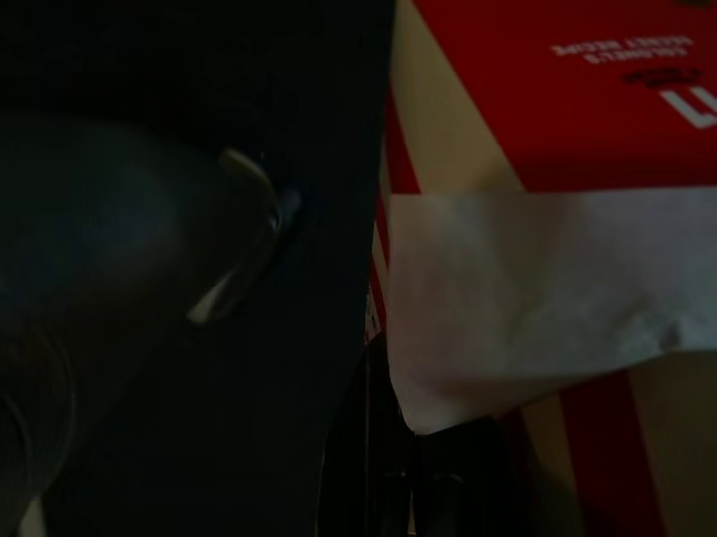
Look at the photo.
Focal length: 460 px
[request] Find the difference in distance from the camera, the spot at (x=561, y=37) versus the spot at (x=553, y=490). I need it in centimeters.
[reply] around 2.6 centimeters
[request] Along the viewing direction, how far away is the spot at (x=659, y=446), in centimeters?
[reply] around 6.5 centimeters
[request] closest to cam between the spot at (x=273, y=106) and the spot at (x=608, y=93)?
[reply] the spot at (x=608, y=93)
